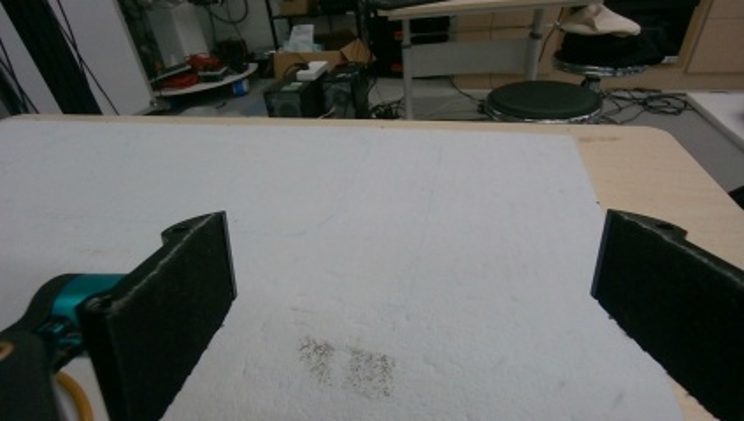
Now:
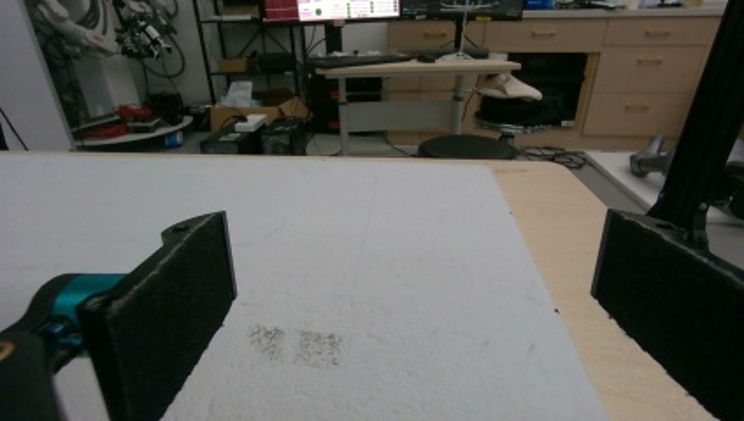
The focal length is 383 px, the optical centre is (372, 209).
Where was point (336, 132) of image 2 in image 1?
[399, 76]
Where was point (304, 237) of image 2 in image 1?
[359, 228]
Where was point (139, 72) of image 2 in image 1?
[206, 20]
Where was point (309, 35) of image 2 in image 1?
out of view
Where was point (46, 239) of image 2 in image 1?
[115, 219]
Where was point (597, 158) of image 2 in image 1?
[702, 101]
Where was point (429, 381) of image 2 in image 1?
out of view
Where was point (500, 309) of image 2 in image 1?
[581, 339]
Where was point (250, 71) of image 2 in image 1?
[311, 12]
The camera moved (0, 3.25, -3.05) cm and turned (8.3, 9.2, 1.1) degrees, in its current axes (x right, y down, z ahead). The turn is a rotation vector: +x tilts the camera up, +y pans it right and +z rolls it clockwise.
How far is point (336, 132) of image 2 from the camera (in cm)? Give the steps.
Match in image 1: (399, 76)
Lens distortion: small
Without the rotation = (399, 76) rotated by (-8.3, -9.2, -1.1) degrees = (335, 136)
Parallax in y = 136 - 132 = 4 px, too small to triangulate
Depth ≈ 306.0 cm
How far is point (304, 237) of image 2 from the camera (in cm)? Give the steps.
Match in image 1: (359, 228)
Lens distortion: small
Without the rotation = (359, 228) rotated by (-8.3, -9.2, -1.1) degrees = (297, 286)
Parallax in y = 286 - 237 = 49 px
Pixels from centre = 286 - 209 = 77 px
Depth = (focal length * move down - pixels from centre * move ahead) / parallax = (383 * 3.25 - 77 * (-3.05)) / 49 = (1244.75 - (-234.85)) / 49 = 1479.6 / 49 = 30.2 cm
